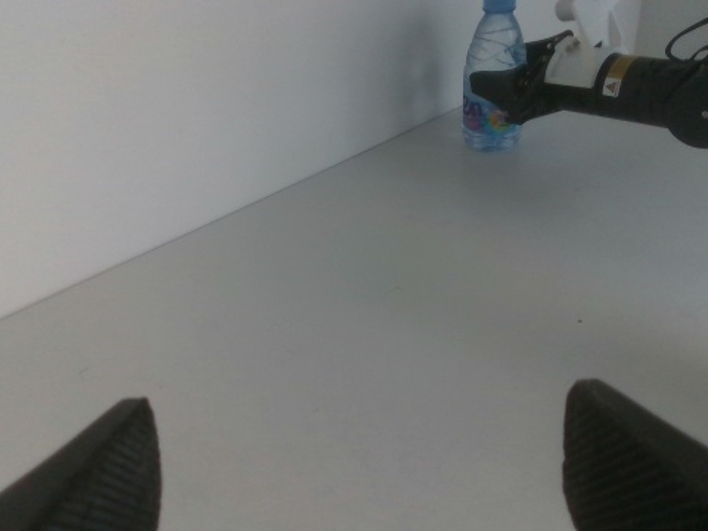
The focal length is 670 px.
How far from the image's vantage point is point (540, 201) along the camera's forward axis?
679 mm

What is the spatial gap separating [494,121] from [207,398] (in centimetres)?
41.6

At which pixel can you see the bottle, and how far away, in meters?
[496,44], 0.684 meters

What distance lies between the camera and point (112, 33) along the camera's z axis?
0.556 metres

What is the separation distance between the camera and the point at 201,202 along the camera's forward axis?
27.16 inches

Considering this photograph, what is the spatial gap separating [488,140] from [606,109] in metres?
0.151

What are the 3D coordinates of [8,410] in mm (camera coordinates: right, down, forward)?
(-283, 119, 547)

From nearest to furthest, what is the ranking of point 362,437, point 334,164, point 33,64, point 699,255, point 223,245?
1. point 362,437
2. point 33,64
3. point 699,255
4. point 223,245
5. point 334,164

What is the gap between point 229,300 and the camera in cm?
62.3

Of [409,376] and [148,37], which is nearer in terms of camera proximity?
[409,376]

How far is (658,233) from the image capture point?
2.032 feet

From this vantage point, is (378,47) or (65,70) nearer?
(65,70)

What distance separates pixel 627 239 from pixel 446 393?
0.803ft

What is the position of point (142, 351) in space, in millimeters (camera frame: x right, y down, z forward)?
(-185, 75, 583)

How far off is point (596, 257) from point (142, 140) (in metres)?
0.428

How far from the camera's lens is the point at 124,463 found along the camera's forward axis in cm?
10.0

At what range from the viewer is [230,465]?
0.482 metres

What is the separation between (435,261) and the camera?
0.627 metres
